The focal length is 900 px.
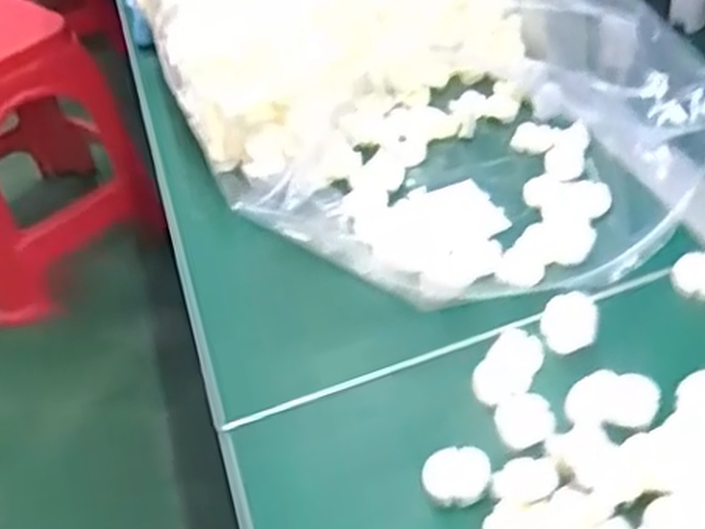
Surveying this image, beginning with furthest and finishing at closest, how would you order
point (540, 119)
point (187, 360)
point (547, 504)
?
1. point (187, 360)
2. point (540, 119)
3. point (547, 504)

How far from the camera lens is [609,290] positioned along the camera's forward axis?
0.50 meters

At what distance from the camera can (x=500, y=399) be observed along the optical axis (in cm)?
44.9

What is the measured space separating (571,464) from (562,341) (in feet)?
0.28

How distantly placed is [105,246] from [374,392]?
48.74 inches

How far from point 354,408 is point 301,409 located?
0.03 m

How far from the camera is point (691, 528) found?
37.6 cm

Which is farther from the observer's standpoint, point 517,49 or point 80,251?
point 80,251

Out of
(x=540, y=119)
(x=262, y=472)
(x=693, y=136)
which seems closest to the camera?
(x=262, y=472)

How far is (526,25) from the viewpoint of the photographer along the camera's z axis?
2.270 feet

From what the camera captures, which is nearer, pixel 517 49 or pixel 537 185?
pixel 537 185

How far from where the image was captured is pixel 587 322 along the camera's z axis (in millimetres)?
481

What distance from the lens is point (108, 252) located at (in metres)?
1.63

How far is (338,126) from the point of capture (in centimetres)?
65.4

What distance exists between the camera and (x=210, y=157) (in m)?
0.64

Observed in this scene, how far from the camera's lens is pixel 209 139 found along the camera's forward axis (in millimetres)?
638

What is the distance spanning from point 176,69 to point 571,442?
430 millimetres

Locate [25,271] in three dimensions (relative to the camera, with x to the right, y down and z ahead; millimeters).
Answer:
(-569, 9, 1638)

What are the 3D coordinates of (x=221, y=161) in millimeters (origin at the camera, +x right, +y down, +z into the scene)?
(-91, -73, 639)

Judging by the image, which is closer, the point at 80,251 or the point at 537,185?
the point at 537,185

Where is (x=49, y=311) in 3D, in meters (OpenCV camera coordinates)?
(-0.544, 0.082, 1.691)

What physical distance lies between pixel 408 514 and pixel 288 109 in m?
0.32

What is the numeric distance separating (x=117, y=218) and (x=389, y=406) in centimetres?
125.9
